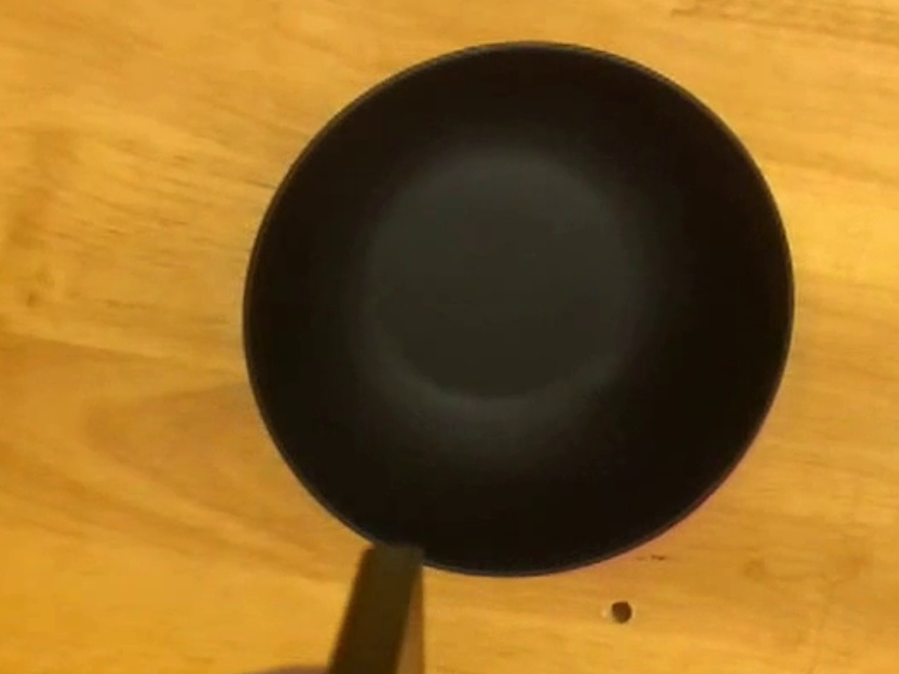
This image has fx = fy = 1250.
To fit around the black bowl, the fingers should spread 0.17 meters.
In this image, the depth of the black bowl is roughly 0.46 meters.
